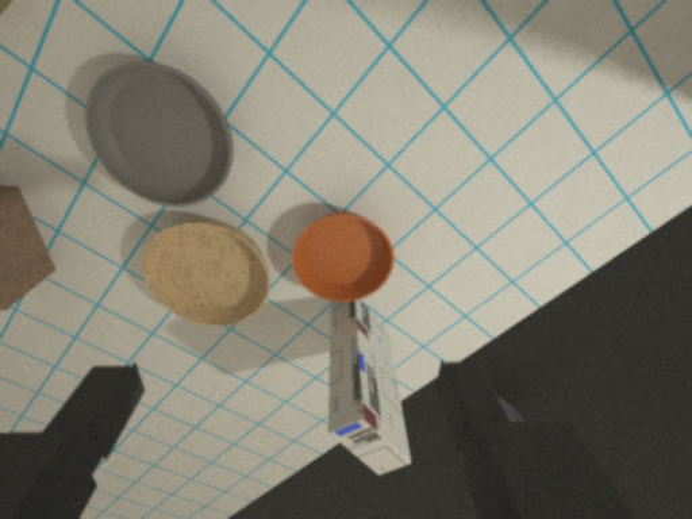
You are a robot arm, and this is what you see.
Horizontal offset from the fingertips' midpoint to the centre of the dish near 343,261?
about 5 centimeters
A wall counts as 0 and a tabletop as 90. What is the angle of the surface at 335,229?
about 90 deg
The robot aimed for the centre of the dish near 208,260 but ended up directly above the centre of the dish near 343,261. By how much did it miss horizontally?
about 10 centimeters
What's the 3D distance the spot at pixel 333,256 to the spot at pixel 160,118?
about 14 centimeters
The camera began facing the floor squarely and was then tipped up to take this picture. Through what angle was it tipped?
about 32 deg
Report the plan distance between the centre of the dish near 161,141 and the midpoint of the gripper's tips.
about 10 centimeters
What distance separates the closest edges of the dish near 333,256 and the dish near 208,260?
about 2 centimeters
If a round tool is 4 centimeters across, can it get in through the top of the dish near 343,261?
yes
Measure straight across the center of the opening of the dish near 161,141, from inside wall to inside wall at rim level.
about 8 centimeters
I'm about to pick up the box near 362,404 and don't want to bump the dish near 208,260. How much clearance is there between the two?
about 5 centimeters
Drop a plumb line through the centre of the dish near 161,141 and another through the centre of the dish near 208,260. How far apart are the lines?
about 9 centimeters
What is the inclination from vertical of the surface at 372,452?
about 90 deg
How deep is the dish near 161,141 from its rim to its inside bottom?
about 1 centimeter
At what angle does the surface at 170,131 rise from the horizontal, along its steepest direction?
about 0 deg
